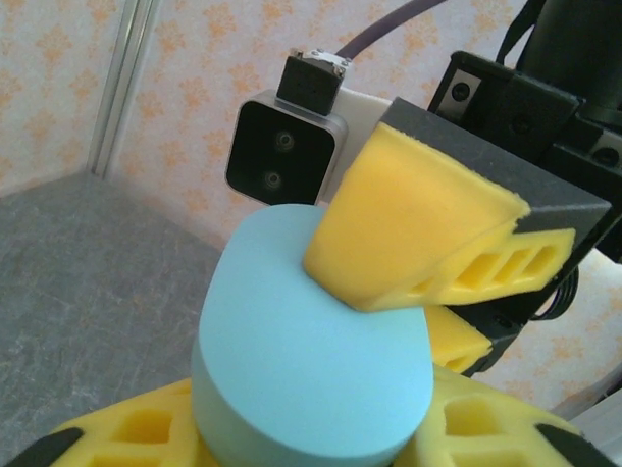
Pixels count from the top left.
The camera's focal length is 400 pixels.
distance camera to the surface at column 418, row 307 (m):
0.07
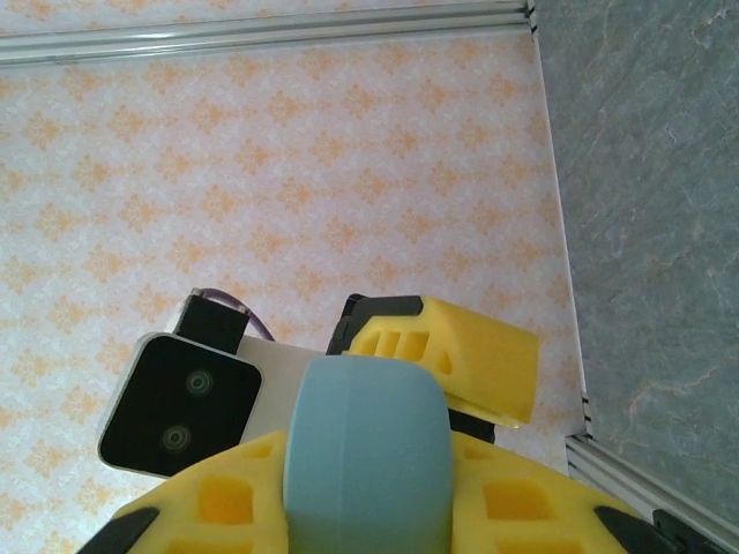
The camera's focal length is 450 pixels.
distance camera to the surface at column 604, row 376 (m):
0.64
